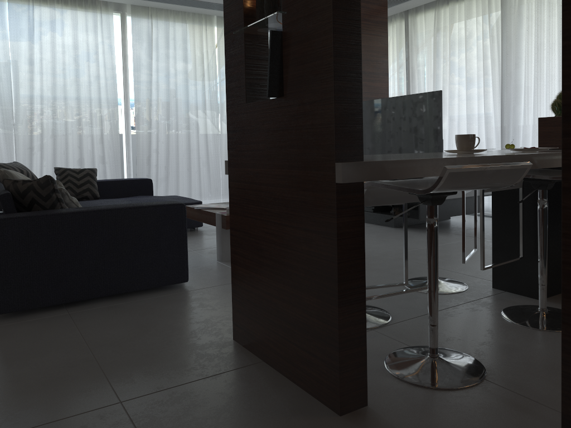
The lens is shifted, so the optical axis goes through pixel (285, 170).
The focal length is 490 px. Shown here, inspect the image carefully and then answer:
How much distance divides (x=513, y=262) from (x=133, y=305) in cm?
202

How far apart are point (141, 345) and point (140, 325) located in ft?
0.80

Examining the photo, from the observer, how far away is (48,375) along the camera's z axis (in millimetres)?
1786

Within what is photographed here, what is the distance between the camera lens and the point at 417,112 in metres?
4.67

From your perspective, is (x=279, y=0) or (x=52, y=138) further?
(x=52, y=138)

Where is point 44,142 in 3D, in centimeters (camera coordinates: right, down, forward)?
(-269, -31, 550)

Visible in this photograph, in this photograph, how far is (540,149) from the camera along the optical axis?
7.14 feet

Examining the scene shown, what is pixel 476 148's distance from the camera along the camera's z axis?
5.76 meters

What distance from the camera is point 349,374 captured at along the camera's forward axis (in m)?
1.49

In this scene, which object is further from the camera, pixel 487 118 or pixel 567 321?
pixel 487 118

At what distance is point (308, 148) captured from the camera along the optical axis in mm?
1549

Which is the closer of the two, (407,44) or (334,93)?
(334,93)

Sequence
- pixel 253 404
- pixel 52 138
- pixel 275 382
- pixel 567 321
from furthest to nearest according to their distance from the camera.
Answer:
1. pixel 52 138
2. pixel 275 382
3. pixel 253 404
4. pixel 567 321

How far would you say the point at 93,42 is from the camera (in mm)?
5735

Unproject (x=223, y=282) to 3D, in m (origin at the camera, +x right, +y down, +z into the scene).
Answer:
(-0.38, 0.68, 2.98)

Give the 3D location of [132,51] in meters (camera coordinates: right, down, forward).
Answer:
(-1.84, -1.43, 5.93)

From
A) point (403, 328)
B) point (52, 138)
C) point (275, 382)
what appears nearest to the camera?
point (275, 382)

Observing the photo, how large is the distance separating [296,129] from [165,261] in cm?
156

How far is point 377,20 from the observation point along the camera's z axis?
5.76 m

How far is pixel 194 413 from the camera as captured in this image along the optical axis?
1.51 metres

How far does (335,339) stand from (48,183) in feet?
6.08

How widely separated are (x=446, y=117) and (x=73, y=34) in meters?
4.52

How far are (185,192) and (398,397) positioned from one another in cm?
506
